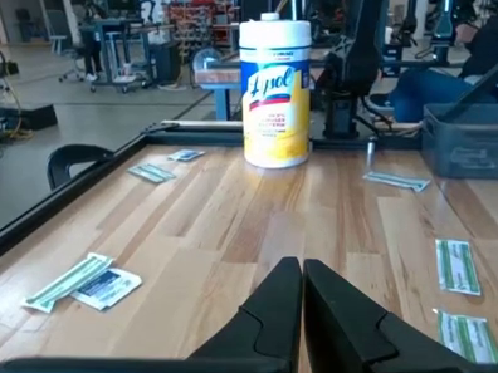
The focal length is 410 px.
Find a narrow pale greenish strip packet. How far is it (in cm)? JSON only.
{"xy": [463, 330], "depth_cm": 31.9}
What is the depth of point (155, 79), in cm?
467.4
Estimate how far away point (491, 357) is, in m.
0.293
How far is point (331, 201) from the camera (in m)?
0.536
